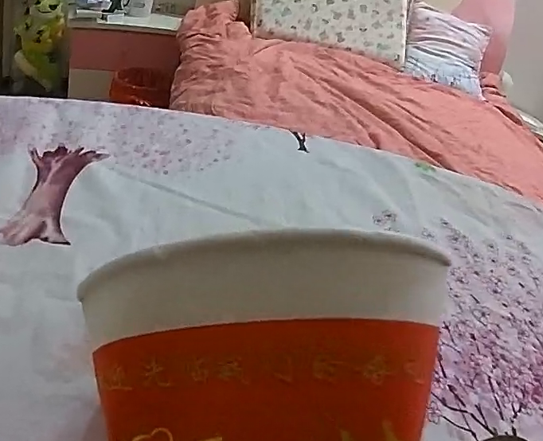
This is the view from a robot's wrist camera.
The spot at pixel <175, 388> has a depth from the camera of 0.10 m.
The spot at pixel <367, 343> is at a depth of 0.09 m.
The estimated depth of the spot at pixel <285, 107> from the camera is 1.20 m.
